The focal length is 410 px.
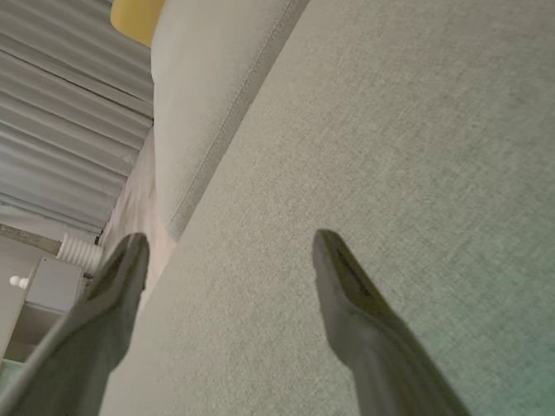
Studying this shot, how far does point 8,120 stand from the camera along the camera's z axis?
3323 millimetres

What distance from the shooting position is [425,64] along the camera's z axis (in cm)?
20.1

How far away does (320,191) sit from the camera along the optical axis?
230 millimetres

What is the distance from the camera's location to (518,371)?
0.129 metres

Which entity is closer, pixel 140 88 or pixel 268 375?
pixel 268 375

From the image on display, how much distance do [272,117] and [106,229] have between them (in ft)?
12.834

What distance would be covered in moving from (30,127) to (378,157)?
13.058 feet

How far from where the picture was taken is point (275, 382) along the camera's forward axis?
203 mm

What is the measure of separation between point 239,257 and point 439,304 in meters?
0.149

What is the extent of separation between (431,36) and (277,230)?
12.8 centimetres

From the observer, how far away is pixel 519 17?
16.9cm

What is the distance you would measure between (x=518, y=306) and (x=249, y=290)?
149 mm

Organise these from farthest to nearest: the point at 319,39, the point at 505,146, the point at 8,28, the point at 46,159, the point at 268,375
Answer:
1. the point at 46,159
2. the point at 8,28
3. the point at 319,39
4. the point at 268,375
5. the point at 505,146

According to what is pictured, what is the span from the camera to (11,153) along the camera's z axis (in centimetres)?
346.0

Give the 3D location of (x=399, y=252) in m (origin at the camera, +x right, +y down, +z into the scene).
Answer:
(0.049, 0.018, 0.173)

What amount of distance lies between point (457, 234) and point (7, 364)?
2.627m

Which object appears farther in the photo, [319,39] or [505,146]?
[319,39]

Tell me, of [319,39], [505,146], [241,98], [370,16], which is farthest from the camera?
[241,98]

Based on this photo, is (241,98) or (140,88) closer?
(241,98)

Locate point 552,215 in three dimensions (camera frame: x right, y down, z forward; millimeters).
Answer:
(84, 2, 136)

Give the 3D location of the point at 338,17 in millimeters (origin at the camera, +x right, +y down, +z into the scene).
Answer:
(43, -138, 304)

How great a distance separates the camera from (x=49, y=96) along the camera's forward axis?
3.332 meters

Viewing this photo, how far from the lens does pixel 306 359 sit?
0.627ft
